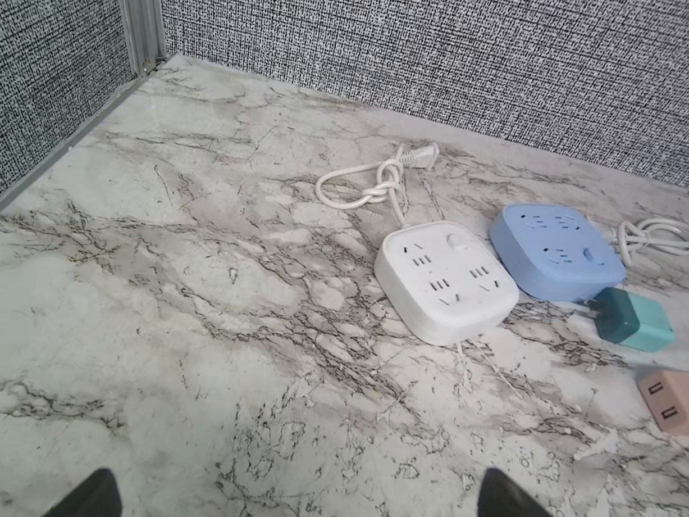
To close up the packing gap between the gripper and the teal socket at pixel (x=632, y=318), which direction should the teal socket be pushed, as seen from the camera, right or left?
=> left
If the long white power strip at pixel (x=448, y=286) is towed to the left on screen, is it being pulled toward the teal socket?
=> no
